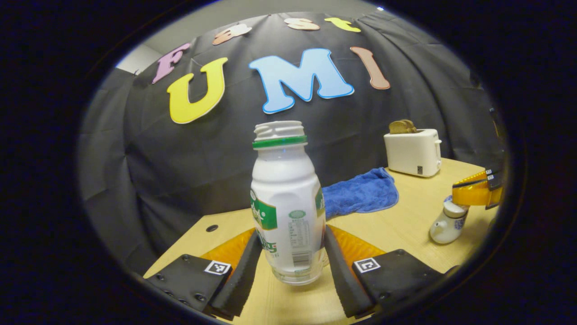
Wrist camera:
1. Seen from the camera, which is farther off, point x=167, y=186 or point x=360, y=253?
point x=167, y=186
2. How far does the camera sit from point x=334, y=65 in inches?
17.0 inches
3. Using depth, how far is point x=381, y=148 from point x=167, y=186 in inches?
39.7 inches
